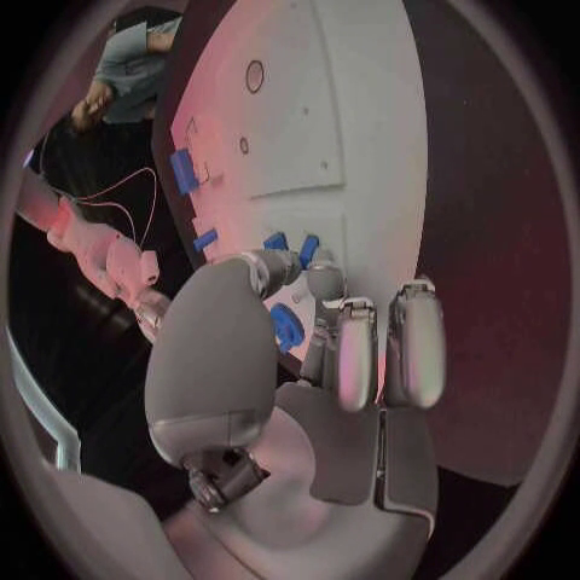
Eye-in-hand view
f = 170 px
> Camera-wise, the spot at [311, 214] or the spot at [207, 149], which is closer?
The spot at [311, 214].
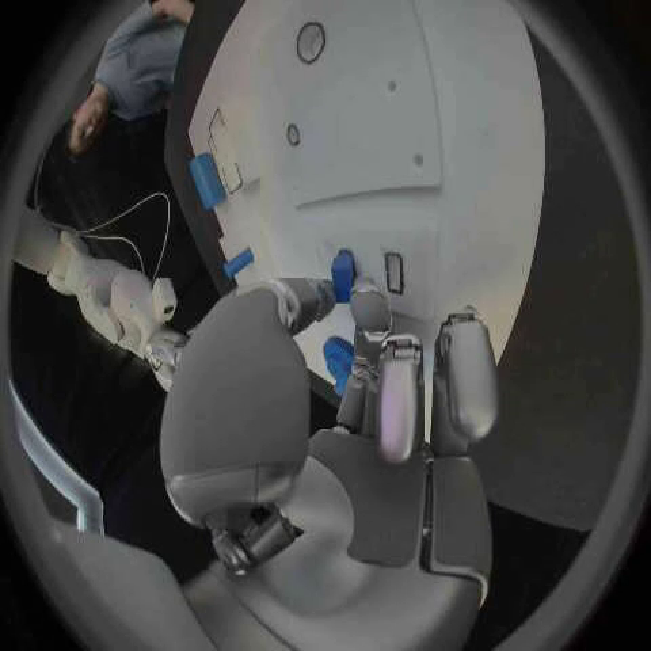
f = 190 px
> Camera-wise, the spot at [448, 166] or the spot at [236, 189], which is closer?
The spot at [448, 166].
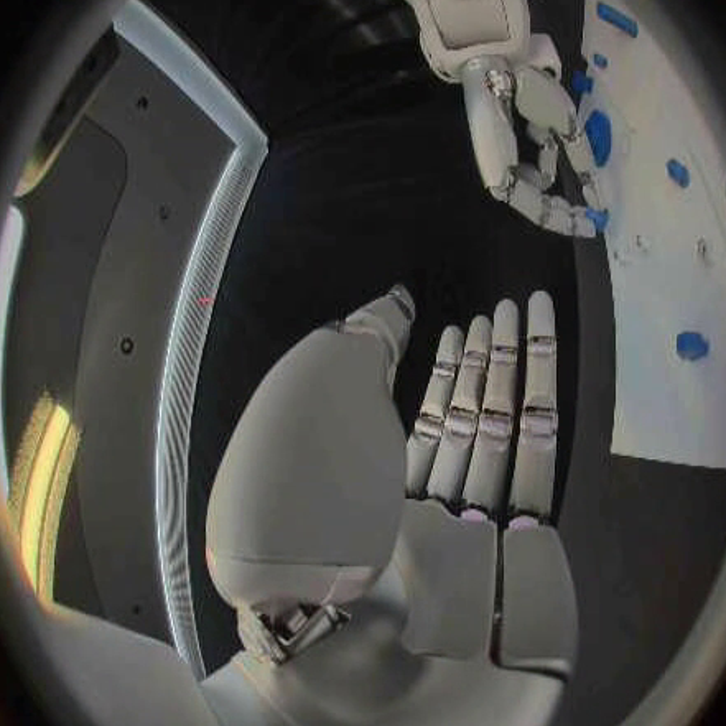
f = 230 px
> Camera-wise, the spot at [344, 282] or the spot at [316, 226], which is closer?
The spot at [344, 282].
